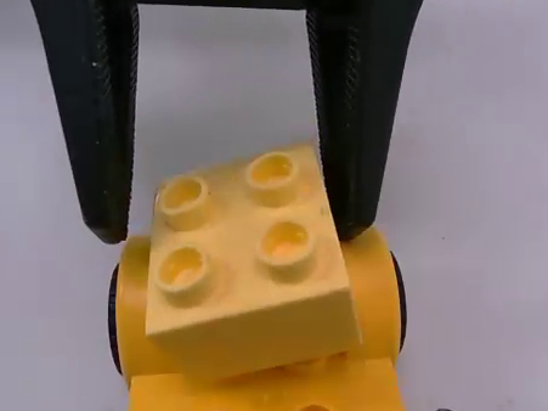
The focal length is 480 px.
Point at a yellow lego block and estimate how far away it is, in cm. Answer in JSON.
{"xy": [250, 296], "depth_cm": 7.4}
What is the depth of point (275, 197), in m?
0.09
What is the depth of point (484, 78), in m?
0.21
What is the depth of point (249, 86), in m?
0.20
